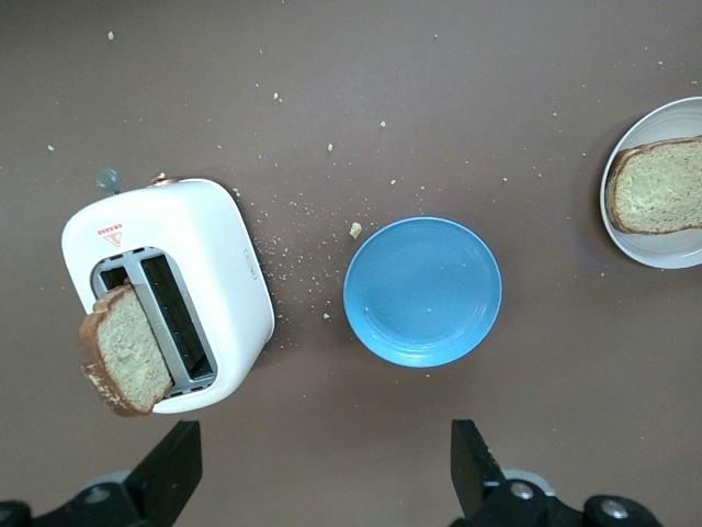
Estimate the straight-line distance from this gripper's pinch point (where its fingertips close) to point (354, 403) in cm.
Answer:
45.4

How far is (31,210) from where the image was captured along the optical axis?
21.20 inches

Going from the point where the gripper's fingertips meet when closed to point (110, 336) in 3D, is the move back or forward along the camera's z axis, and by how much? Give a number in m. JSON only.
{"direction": "forward", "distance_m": 0.187}

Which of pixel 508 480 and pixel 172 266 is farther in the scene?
pixel 172 266

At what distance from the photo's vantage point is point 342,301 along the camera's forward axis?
562 millimetres

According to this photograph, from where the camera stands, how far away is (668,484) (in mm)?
621

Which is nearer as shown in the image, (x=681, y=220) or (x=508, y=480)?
(x=508, y=480)

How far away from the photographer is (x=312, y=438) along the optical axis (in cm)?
61.4

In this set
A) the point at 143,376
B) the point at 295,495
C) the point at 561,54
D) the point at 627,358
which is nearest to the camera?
the point at 143,376

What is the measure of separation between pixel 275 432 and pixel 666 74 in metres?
0.672

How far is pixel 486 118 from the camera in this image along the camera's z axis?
1.646 feet

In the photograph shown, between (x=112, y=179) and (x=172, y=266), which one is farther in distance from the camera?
(x=112, y=179)

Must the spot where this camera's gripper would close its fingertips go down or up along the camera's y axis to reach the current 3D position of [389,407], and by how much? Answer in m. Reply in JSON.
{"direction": "down", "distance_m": 0.135}

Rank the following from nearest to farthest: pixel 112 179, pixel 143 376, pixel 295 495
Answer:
pixel 143 376 → pixel 112 179 → pixel 295 495

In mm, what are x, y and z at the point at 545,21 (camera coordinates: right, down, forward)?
(215, -278, 475)

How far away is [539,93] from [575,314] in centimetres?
28.4

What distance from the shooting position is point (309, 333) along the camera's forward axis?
57.4cm

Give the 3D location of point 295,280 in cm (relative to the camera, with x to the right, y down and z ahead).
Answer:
(-7.7, 1.6, 55.6)

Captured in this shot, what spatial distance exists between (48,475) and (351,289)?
0.553 meters

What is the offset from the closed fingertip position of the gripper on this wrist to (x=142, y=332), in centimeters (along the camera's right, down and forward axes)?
(-18.8, -0.3, 23.0)

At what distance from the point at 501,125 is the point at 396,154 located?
12.9 cm

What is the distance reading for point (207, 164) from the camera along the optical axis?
0.520 m

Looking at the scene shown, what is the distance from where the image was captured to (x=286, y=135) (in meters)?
0.510

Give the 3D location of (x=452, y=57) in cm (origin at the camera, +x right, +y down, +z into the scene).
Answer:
(11.3, -24.2, 48.6)

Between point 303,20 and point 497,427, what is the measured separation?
1.923ft

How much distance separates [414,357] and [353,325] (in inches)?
3.65

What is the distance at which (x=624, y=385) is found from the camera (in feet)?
1.917
